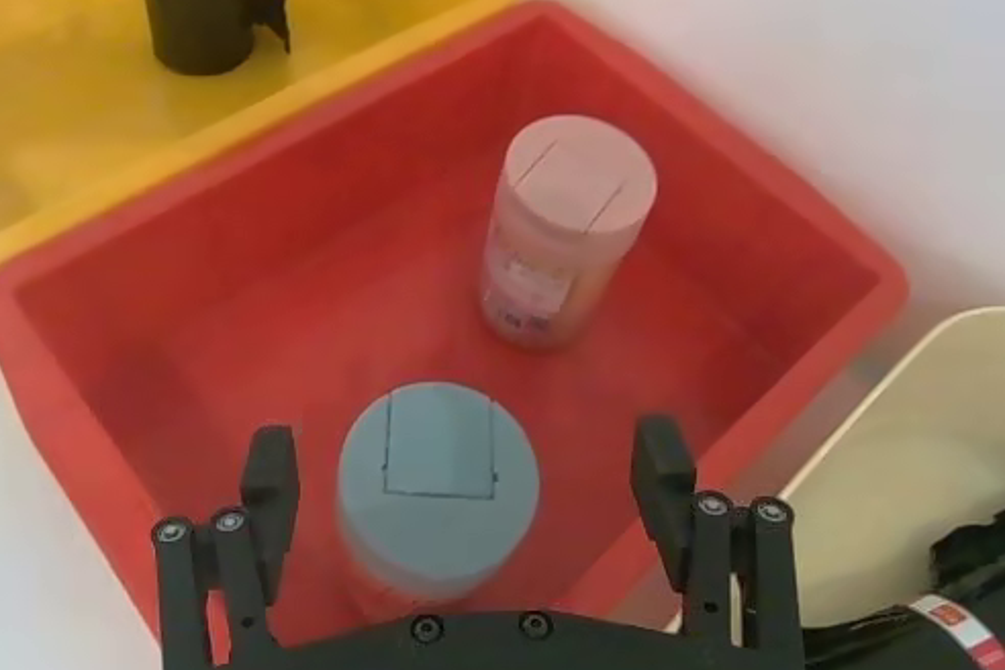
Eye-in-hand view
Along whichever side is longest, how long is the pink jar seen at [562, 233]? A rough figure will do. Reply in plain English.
At its longest, the pink jar seen at [562, 233] measures roughly 3 inches.
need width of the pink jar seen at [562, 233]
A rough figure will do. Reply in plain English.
The real-world width of the pink jar seen at [562, 233] is close to 2 inches.
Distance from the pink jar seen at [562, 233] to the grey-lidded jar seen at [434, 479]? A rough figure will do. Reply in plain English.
Between the grey-lidded jar seen at [434, 479] and the pink jar seen at [562, 233], the distance is 4 inches.
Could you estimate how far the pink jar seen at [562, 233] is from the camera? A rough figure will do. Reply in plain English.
From the lens, the pink jar seen at [562, 233] is about 10 inches away.
